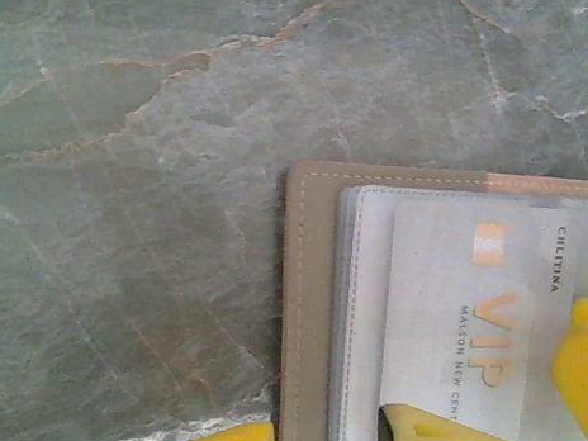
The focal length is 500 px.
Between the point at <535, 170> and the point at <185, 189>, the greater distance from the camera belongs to the point at <535, 170>.
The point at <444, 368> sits 13 cm from the camera.
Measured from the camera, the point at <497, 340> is 13 cm away.
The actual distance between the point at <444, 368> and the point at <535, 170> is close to 7 cm.
